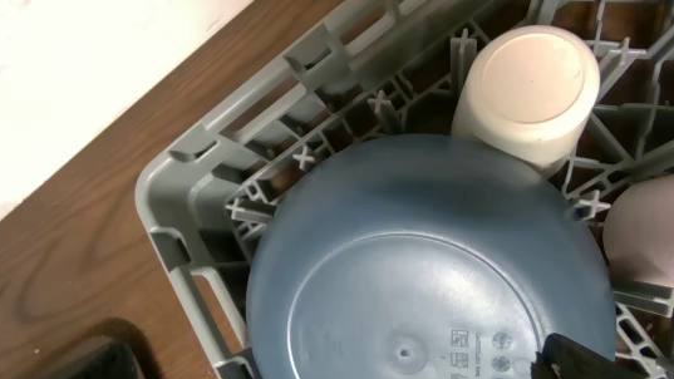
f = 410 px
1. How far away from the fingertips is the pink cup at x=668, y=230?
177 millimeters
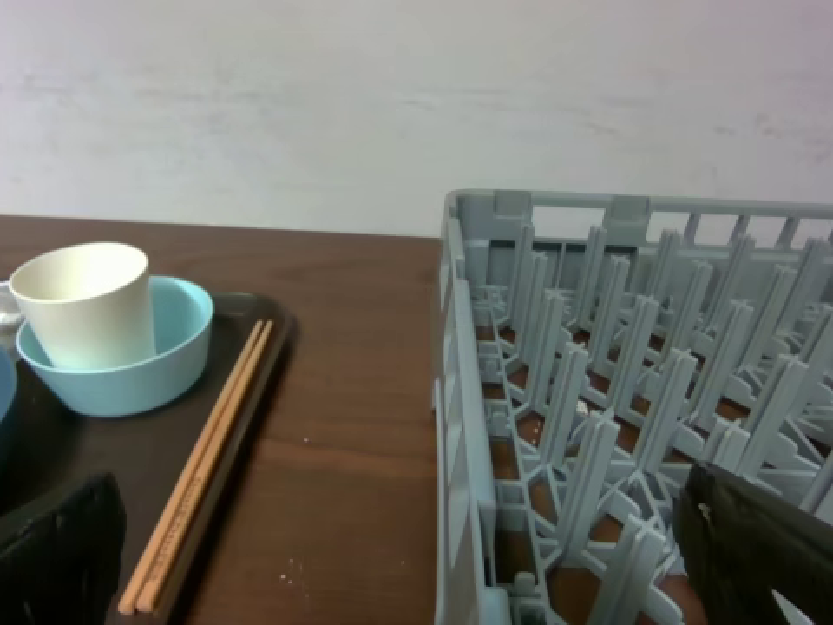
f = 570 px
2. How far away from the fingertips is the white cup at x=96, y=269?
330 millimeters
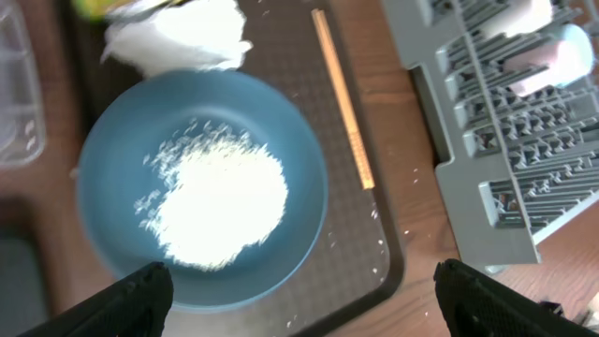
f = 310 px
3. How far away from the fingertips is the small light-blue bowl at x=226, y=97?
231 millimeters
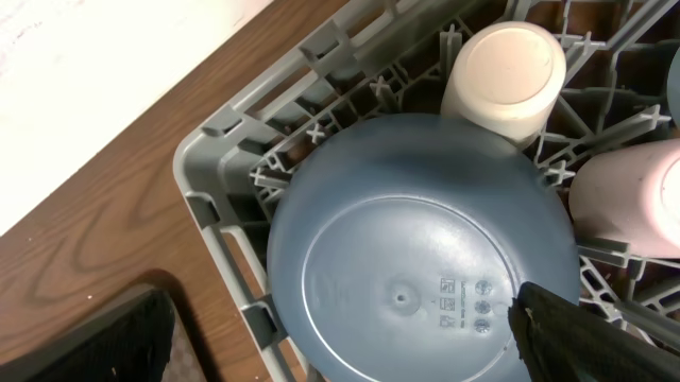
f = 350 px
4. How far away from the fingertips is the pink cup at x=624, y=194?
177 millimeters
